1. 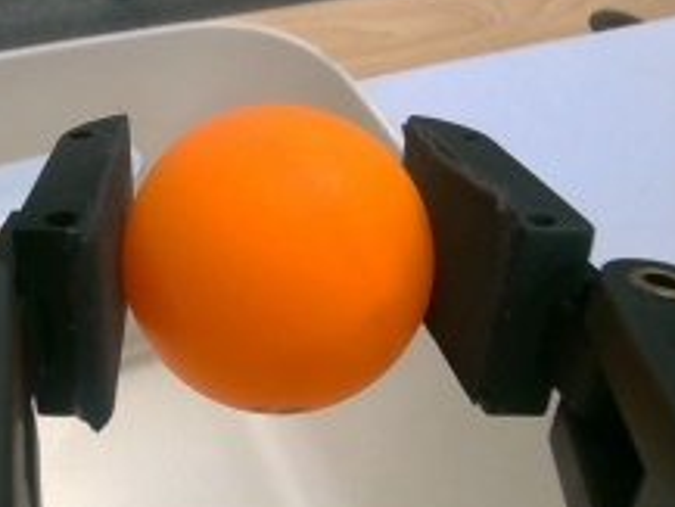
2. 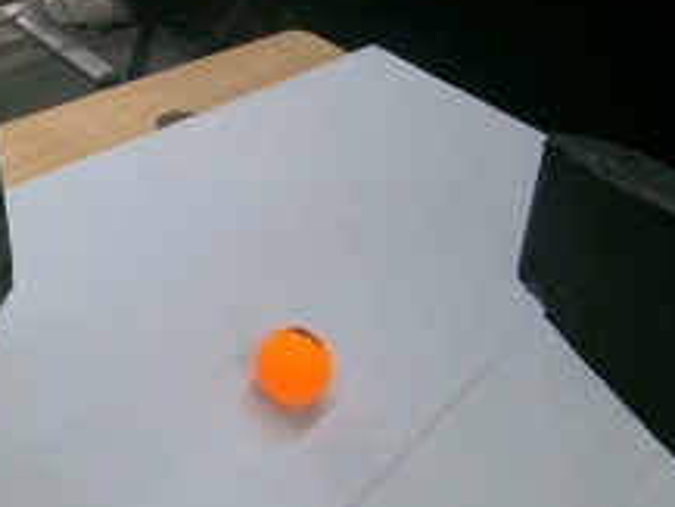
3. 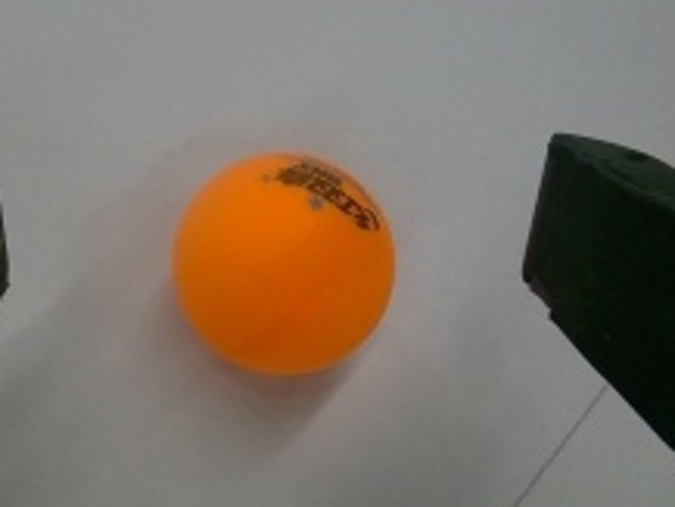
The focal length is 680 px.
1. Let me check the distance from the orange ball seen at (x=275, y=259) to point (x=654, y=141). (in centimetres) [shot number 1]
39.2 cm
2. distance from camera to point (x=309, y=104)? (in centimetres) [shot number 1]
18.2 cm
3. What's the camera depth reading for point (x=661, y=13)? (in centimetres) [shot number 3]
20.6 cm
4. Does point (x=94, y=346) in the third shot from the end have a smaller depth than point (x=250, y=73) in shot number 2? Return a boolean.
true
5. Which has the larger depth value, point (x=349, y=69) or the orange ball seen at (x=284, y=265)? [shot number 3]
point (x=349, y=69)
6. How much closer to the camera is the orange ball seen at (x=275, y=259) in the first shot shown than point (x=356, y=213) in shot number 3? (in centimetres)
2.4 cm
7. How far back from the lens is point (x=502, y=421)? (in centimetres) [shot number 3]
14.9 cm
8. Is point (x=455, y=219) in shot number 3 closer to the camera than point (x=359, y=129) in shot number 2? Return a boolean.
true
